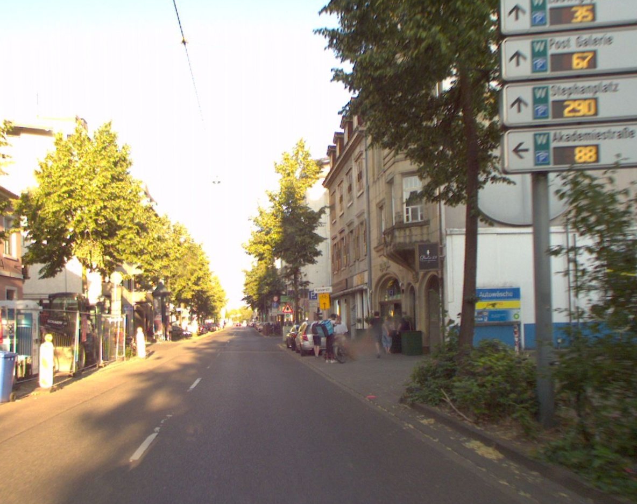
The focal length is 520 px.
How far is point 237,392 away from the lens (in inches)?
438

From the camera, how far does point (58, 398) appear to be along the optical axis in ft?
33.8

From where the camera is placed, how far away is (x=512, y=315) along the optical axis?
19.4 meters

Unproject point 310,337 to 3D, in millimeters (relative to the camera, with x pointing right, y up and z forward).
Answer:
(-485, -3813, 23514)

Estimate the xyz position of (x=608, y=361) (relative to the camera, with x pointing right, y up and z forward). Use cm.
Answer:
(243, -94, 485)

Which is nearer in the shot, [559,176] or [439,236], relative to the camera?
[559,176]

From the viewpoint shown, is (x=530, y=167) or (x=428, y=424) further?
(x=428, y=424)

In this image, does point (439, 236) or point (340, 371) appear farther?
point (439, 236)

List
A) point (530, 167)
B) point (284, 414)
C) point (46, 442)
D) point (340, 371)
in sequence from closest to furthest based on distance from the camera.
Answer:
point (46, 442) → point (530, 167) → point (284, 414) → point (340, 371)

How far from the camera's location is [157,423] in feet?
24.5

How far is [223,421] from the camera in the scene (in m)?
7.62

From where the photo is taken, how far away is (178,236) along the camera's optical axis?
4941 cm

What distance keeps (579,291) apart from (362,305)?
2743 centimetres

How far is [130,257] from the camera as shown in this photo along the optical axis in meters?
23.4

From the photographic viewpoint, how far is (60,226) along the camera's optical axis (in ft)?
68.2

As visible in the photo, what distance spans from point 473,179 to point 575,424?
4755mm

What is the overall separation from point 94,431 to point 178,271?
139 ft

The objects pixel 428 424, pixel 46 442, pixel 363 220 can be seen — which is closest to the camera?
pixel 46 442

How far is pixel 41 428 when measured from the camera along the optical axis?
23.0 ft

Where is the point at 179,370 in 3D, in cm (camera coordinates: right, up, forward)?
(-460, -384, 1643)

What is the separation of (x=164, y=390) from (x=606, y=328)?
9197mm

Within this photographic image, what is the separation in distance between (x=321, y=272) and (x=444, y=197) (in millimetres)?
44618

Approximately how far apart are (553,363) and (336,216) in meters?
34.7
